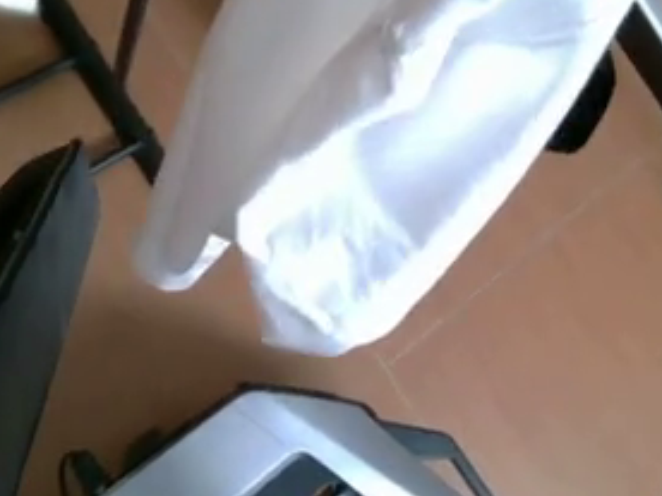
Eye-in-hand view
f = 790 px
The depth at point <437, 343> is one hundred thirty-one centimetres.
Compared with point <574, 434>, point <639, 92> is farther from the lens by twenty-two centimetres.
The photo places point <516, 370> at a depth of one hundred thirty-five centimetres.
